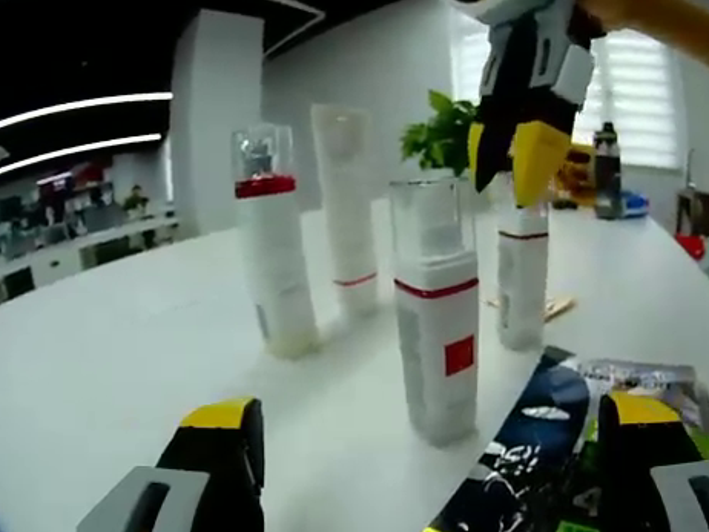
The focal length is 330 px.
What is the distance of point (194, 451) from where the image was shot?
0.07 metres

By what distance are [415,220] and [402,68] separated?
2851 millimetres

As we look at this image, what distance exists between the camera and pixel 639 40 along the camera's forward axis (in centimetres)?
115.9

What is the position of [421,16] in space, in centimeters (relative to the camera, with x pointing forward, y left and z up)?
(214.4, -44.9, 213.5)

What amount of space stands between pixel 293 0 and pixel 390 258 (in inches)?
119.29

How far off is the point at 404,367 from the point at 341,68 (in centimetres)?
334.6

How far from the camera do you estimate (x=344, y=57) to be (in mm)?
2764

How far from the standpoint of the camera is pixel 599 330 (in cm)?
19.9

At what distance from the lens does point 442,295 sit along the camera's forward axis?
114 mm

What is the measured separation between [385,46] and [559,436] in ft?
10.17

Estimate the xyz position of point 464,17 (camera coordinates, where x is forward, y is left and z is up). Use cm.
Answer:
(193.0, -76.0, 198.9)

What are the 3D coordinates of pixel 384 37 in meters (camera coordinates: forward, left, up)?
(2.428, -0.165, 2.064)

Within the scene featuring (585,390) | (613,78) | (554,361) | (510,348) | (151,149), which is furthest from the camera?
(151,149)

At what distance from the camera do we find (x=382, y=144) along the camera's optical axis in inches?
107.15

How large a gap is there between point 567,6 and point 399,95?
2.73 m

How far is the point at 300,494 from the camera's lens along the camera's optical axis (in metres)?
0.12

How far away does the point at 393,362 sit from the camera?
218 mm

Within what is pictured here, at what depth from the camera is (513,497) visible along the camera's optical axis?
0.309 ft

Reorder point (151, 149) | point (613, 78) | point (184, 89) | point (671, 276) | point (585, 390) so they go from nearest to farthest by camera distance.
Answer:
1. point (585, 390)
2. point (671, 276)
3. point (613, 78)
4. point (184, 89)
5. point (151, 149)

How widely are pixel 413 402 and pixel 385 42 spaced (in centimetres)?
309.2

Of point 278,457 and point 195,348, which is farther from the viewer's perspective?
point 195,348

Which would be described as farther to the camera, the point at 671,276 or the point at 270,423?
the point at 671,276

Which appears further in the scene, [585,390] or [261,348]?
[261,348]
